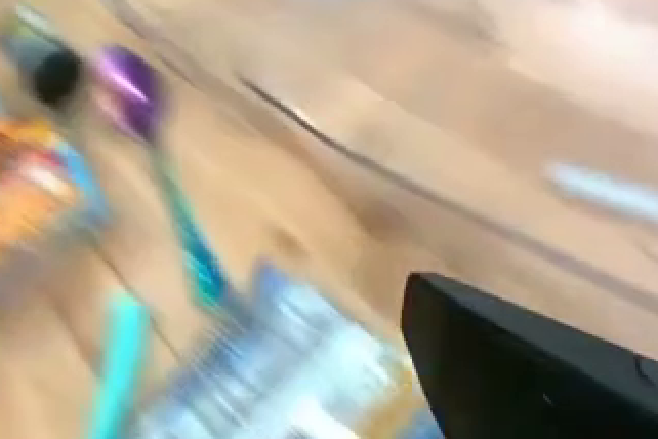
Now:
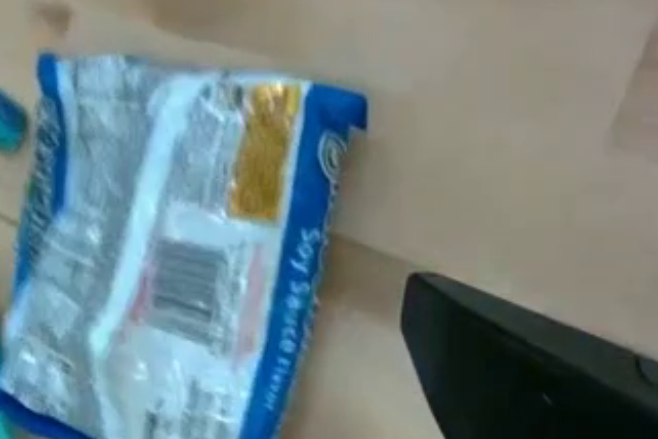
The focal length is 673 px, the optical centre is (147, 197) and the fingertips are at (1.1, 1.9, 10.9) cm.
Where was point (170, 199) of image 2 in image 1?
[312, 401]
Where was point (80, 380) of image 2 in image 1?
out of view
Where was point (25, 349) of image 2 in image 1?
out of view
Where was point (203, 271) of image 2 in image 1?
out of view
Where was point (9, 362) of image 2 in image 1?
out of view
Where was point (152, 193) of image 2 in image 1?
[302, 391]
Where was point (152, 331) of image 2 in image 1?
out of view
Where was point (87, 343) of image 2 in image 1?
out of view
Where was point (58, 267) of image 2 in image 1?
[207, 406]
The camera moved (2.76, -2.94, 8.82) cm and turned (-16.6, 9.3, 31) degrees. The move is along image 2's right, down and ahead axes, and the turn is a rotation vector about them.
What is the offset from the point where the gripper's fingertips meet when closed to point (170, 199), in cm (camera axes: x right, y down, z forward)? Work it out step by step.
In image 1: (312, 401)
Lens distortion: small
Corrected for the turn = (312, 401) rotated by (16.6, -9.3, -31) degrees = (227, 127)
Parallax in y = 127 − 199 = -72 px
Pixels from centre = 127 − 197 = -70 px
Depth = (focal length × move down − pixels from centre × move ahead) ÷ parallax = (673 × (-2.94) − (-70) × 8.82) ÷ (-72) = (-1978.62 − (-617.4)) ÷ (-72) = -1361.22 ÷ (-72) = 18.9 cm
Right of the camera = (x − centre x) × depth ÷ focal length = (170 − 147) × 18.9 ÷ 673 = 0.6 cm
Down from the camera = (y − centre y) × depth ÷ focal length = (199 − 197) × 18.9 ÷ 673 = 0.1 cm
From the fingertips = (right, down, depth) − fingertips = (0.6, 0.1, 18.9) − (1.1, 1.9, 10.9) = (-0.5, -1.8, 8.0) cm
Between the fingers? no
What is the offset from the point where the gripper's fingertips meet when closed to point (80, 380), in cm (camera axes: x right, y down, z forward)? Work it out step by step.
In image 1: out of view, so can't triangulate
Depth by eye ≈ 21.1 cm
Right of the camera = (x − centre x) × depth ÷ focal length = (80 − 147) × 21.1 ÷ 673 = -2.1 cm
Down from the camera = (y − centre y) × depth ÷ focal length = (380 − 197) × 21.1 ÷ 673 = 5.7 cm
From the fingertips = (right, down, depth) − fingertips = (-2.1, 5.7, 21.1) − (1.1, 1.9, 10.9) = (-3.2, 3.8, 10.2) cm
Between the fingers? no
